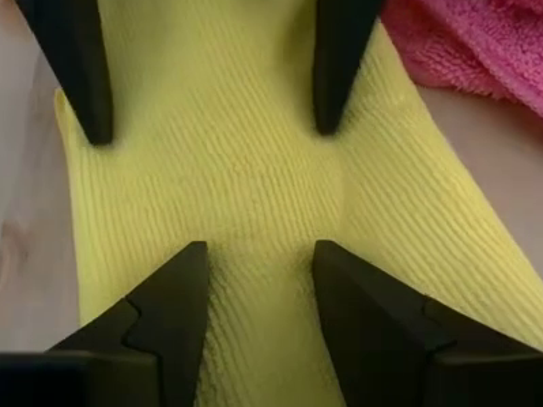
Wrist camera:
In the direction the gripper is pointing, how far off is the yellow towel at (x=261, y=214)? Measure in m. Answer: 0.007
